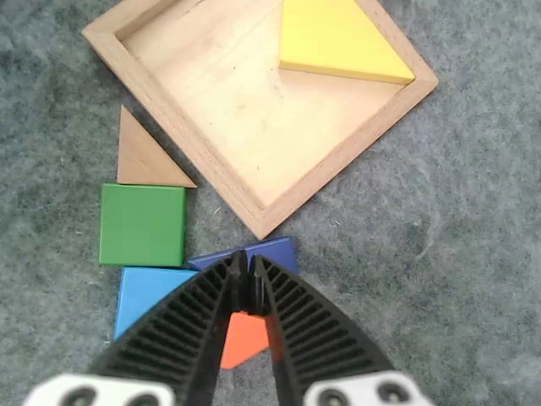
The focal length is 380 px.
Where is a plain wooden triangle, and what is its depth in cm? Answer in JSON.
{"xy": [141, 161], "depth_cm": 18.1}
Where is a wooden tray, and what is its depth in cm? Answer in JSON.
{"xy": [168, 130], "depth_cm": 18.4}
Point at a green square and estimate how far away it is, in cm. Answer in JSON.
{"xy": [141, 224], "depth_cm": 17.8}
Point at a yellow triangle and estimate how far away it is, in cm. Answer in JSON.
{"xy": [334, 42], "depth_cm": 19.7}
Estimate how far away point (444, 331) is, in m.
0.20
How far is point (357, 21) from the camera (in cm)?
20.0
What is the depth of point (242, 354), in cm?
18.1
